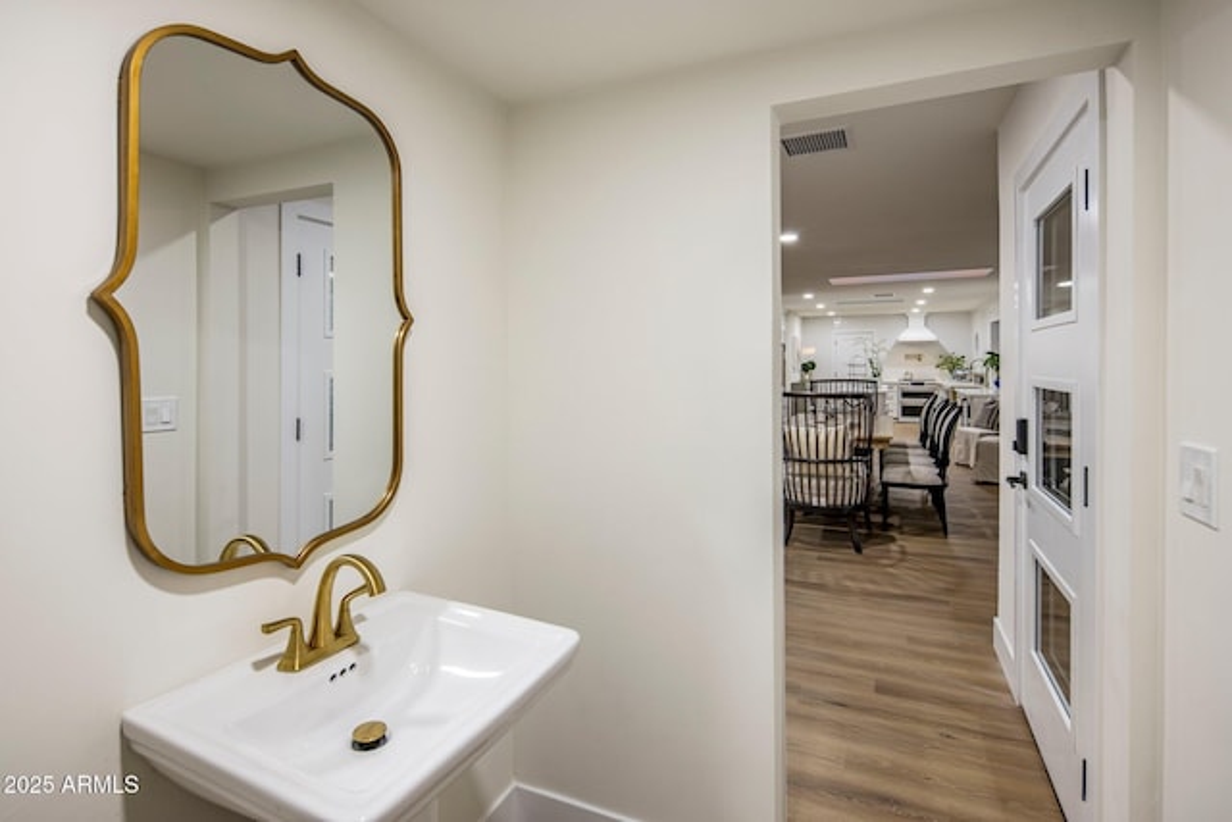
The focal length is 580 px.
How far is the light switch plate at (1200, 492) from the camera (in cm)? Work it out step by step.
Opposite edges: (1197, 444), (1198, 523)
Real size ≈ 14.1 cm
Size in pixels = √((1198 - 1197)² + (523 - 444)²) = 79 px
Depth = focal length × real size / size in pixels = 580 × 14.1 / 79 = 103.5 cm
